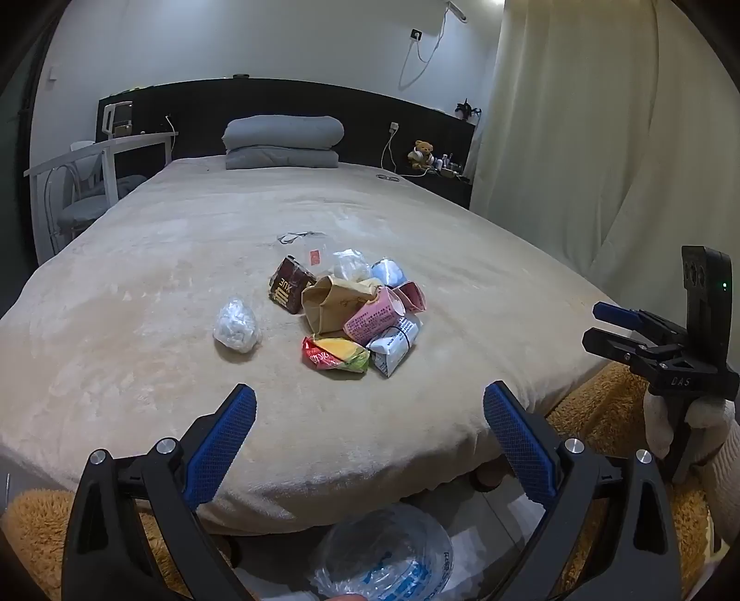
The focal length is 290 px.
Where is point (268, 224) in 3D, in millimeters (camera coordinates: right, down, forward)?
(-213, -174, 545)

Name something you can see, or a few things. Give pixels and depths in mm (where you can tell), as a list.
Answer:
- beige blanket (138, 277): 320 mm
- crumpled clear plastic ball (236, 326)
- red-and-yellow snack wrapper (335, 353): 284 mm
- white carton (393, 347): 292 mm
- plastic-lined bin (383, 555)

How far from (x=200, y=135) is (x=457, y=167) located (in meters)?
2.05

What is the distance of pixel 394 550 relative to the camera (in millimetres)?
454

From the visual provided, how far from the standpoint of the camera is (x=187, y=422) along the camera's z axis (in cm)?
19.6

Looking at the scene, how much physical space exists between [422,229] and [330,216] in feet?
0.82

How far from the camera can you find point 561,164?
48.73 inches

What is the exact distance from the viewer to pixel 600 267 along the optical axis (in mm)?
1065

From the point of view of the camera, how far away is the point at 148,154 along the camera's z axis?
1277 millimetres

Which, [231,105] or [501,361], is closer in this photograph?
[501,361]

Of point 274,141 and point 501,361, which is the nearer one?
point 501,361

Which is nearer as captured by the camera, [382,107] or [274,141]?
[274,141]

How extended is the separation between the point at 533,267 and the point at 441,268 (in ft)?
1.17

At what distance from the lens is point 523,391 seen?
0.32 metres

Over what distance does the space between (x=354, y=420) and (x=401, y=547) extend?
47.3cm

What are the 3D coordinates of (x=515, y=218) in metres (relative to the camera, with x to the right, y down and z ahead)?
(0.959, -0.599, 1.667)

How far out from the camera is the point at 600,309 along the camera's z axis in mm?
232

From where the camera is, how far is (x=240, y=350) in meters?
0.27
